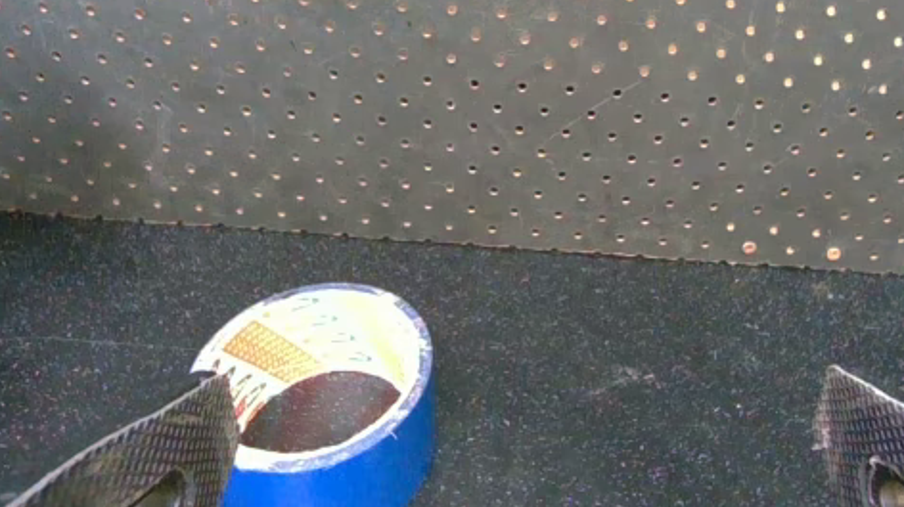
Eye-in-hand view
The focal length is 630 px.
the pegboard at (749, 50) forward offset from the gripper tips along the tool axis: 253 millimeters
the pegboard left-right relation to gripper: right
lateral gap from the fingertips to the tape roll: left 88 millimeters
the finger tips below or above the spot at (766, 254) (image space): below
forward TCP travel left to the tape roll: 141 millimeters
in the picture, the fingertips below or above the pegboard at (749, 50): below
